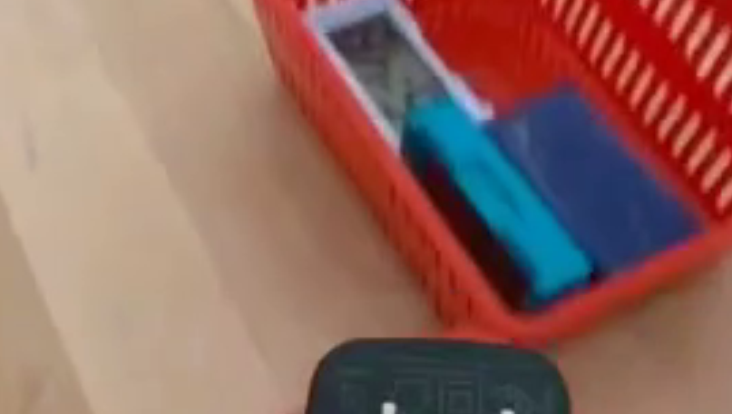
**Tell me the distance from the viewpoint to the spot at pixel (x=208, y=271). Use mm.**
approx. 245 millimetres

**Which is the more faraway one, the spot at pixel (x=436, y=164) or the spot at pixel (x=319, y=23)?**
the spot at pixel (x=319, y=23)

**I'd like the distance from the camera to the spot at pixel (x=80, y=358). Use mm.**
approx. 228 millimetres

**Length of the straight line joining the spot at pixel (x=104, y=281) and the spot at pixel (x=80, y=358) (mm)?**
approx. 24 millimetres

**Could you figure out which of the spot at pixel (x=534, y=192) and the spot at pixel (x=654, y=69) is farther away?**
the spot at pixel (x=654, y=69)

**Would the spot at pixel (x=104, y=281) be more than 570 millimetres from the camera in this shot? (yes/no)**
no

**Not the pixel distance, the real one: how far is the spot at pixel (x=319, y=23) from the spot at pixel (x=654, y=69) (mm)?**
approx. 100 millimetres

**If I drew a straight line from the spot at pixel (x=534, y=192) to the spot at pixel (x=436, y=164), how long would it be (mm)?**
approx. 26 millimetres

